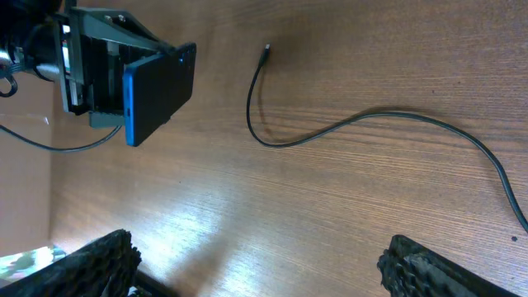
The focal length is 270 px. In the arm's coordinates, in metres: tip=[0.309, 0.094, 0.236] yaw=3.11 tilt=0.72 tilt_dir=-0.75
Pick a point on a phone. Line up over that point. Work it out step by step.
Phone: at (158, 77)
Where the gripper would land: (383, 183)
Gap right in the picture ≈ -0.168 m
Gap up in the picture ≈ 0.105 m
Picture right, in the arm's axes = (cos(yaw), sin(yaw)) = (cos(3.11), sin(3.11)) = (-1.000, 0.032)
Picture up, in the arm's axes = (-sin(yaw), cos(yaw)) = (-0.032, -1.000)
Move = gap right × picture right + gap up × picture up = -0.168 × (-1.000, 0.032) + 0.105 × (-0.032, -1.000) = (0.165, -0.110) m
New position = tip + move = (0.309, 0.094) + (0.165, -0.110) = (0.474, -0.016) m
Length of the move = √(0.165² + (-0.110)²) = 0.198 m
Lined up to begin with (within 0.02 m)? 0.198 ≥ 0.02, so no
